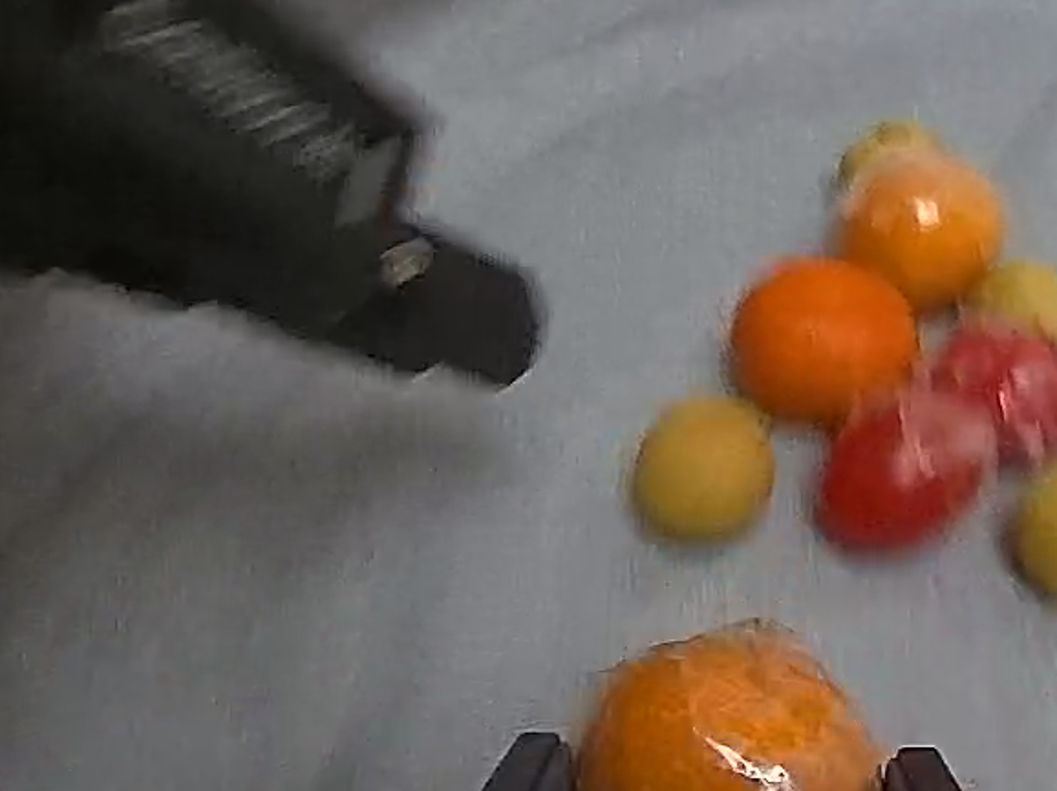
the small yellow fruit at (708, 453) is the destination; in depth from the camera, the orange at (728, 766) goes farther
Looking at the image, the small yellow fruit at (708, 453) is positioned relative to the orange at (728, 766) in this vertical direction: up.
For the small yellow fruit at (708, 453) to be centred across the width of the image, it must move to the left.
